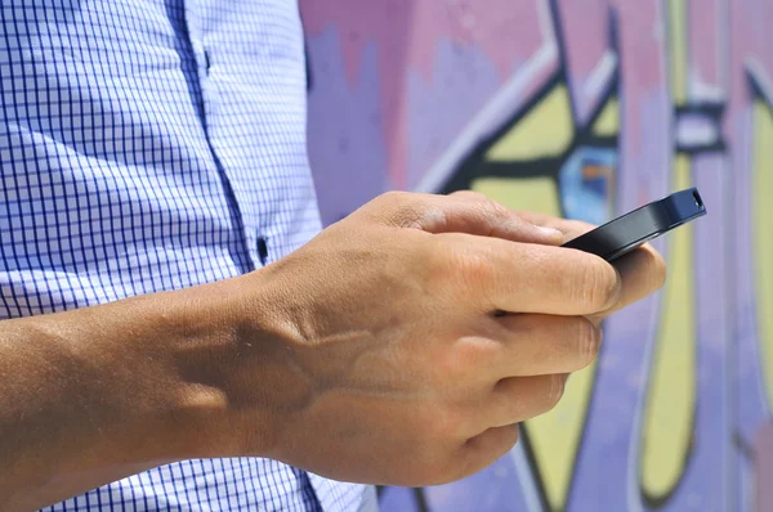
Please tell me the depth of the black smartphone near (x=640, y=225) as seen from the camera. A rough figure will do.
About 53 cm.
